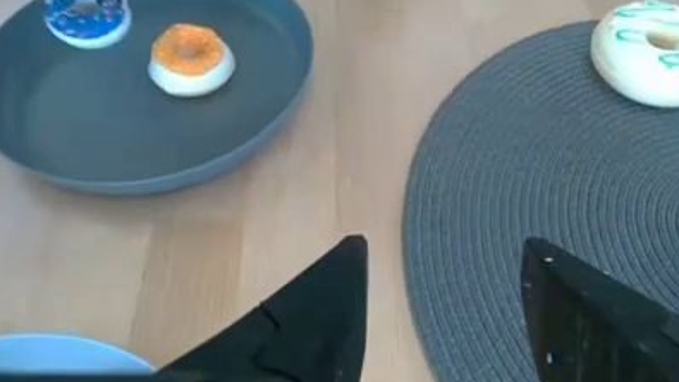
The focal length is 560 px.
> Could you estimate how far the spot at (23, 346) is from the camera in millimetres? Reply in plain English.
It's roughly 247 mm from the lens.
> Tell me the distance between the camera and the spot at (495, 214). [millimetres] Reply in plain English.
Approximately 295 mm.
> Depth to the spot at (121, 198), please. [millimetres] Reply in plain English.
That's 313 mm.
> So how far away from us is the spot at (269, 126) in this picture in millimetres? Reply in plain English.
The camera is 309 mm from the spot at (269, 126).
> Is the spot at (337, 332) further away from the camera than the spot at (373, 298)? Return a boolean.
False
